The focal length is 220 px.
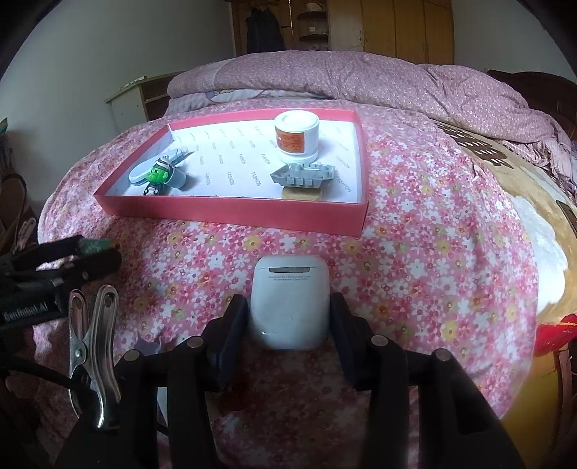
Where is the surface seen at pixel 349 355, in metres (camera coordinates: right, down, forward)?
(0.023, 0.043, 0.074)

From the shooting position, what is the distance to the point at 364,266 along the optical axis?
136 millimetres

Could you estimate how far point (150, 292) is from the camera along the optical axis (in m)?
0.138

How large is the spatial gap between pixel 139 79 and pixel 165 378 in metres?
1.801

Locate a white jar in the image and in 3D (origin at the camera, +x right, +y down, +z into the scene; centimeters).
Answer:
(296, 137), at (0.6, -9.1, 17.7)

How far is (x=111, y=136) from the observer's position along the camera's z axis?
1107mm

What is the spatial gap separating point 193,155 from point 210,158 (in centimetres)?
3.5

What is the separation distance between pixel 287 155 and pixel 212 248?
0.109m

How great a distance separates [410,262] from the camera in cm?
13.3

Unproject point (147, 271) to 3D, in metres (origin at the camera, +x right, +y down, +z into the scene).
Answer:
(-0.113, 0.023, 0.150)

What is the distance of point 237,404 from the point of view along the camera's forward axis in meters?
0.091

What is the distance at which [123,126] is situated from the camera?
1.121 metres

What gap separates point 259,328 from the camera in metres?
0.103

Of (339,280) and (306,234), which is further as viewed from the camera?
(306,234)

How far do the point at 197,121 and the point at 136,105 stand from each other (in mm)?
1375

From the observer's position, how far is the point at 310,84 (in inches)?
23.95

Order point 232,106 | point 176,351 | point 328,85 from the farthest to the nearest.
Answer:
1. point 328,85
2. point 232,106
3. point 176,351

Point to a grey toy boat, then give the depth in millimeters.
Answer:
(303, 175), 172 millimeters

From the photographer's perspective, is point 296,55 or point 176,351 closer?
point 176,351
